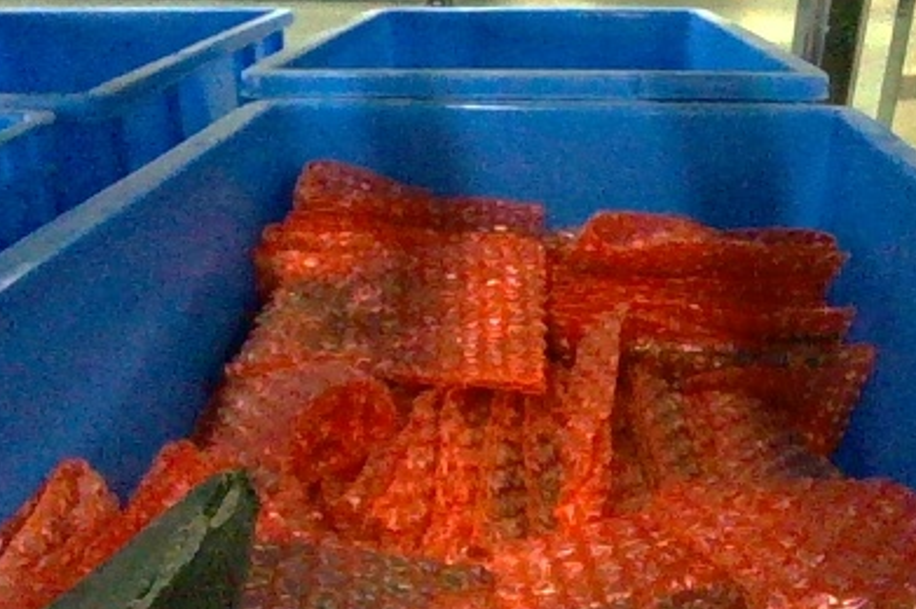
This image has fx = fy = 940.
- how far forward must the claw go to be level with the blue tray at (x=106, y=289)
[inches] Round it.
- ~9 inches
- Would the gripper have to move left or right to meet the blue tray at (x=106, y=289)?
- Left
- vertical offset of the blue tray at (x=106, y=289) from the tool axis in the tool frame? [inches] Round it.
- 4 inches down
